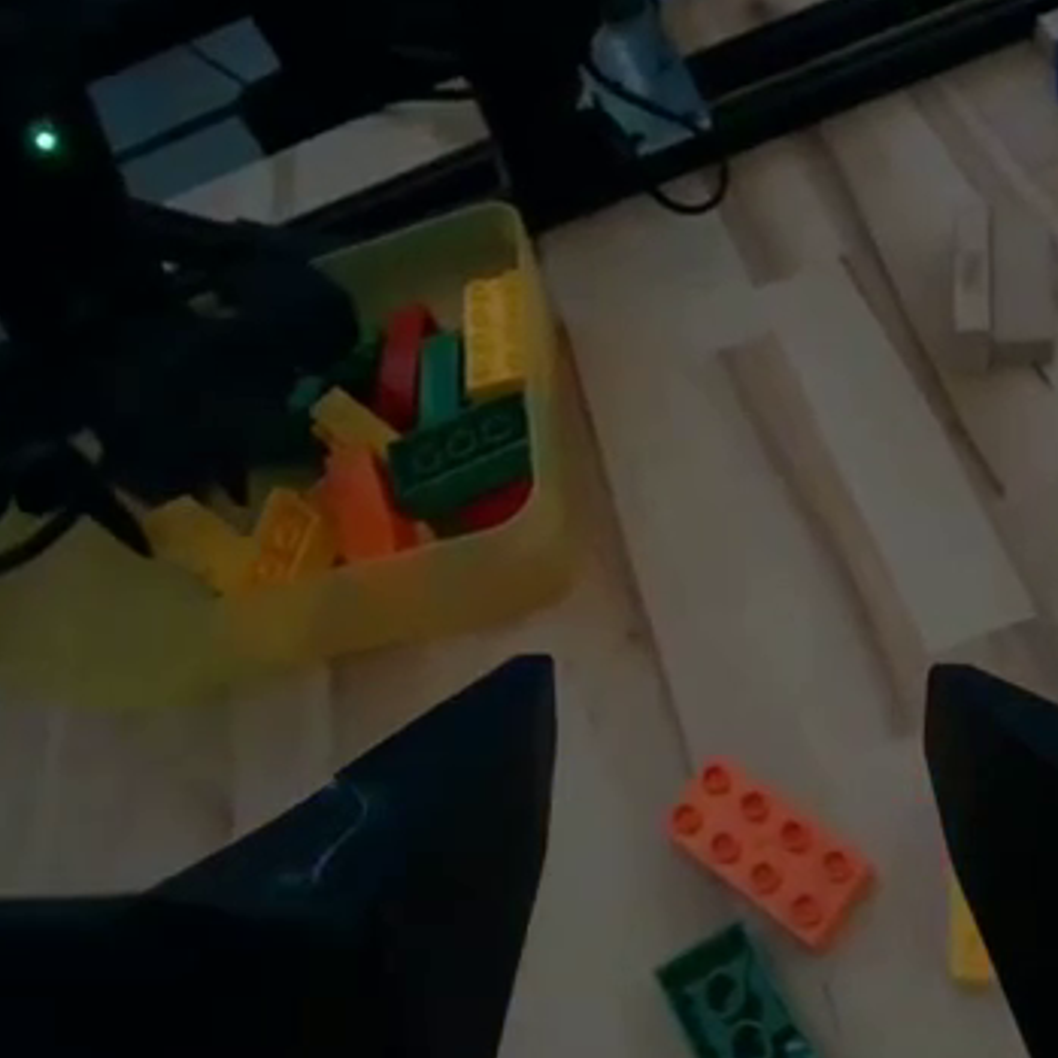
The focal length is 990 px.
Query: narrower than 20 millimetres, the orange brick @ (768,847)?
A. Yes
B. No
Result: B
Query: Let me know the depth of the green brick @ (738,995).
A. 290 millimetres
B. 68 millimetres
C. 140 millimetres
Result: A
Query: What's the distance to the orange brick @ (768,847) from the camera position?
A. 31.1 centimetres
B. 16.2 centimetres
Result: A
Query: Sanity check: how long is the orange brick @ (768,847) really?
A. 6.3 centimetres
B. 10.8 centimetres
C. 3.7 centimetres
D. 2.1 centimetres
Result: A
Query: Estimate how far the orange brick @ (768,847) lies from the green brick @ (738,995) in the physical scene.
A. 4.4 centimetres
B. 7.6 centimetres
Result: A
